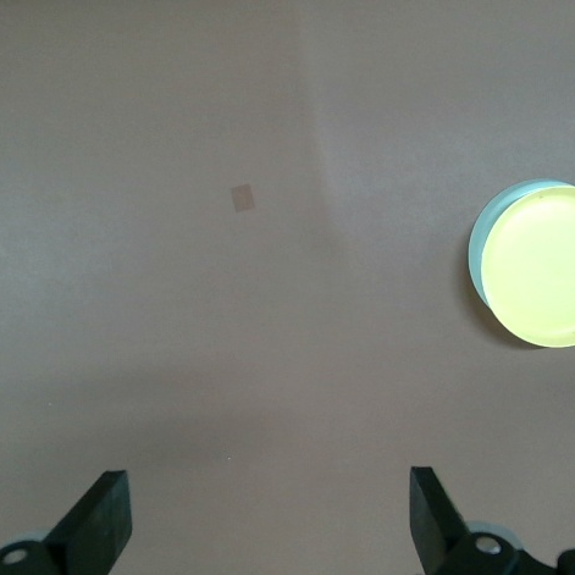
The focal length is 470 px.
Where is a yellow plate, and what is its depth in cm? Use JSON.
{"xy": [562, 253], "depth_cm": 55.8}
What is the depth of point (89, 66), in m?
0.548
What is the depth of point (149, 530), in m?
0.585
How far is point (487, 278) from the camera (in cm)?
55.7
